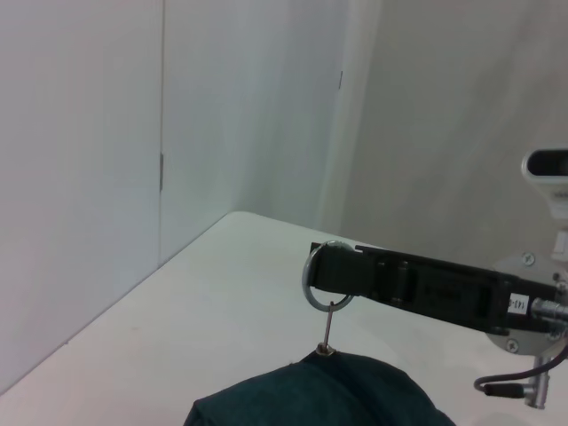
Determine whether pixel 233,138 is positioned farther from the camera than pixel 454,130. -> no
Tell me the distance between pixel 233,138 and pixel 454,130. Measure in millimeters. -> about 853 mm
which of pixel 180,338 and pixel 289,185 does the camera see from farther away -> pixel 289,185
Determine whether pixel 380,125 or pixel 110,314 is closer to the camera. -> pixel 110,314
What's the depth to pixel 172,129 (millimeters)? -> about 585 mm
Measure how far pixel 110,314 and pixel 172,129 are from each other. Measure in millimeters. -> about 205 mm
